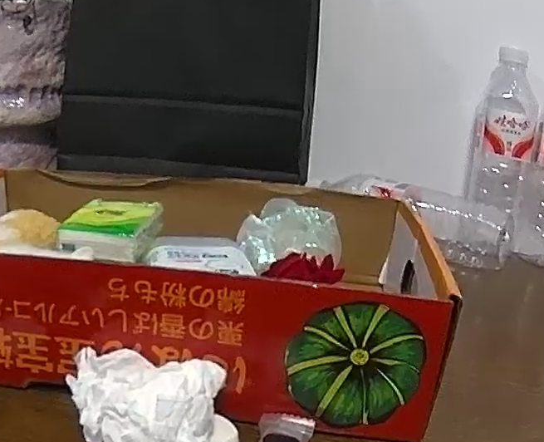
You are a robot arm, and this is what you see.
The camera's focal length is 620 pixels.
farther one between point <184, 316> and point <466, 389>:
point <466, 389>
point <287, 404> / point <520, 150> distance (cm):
46
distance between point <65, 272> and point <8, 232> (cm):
11
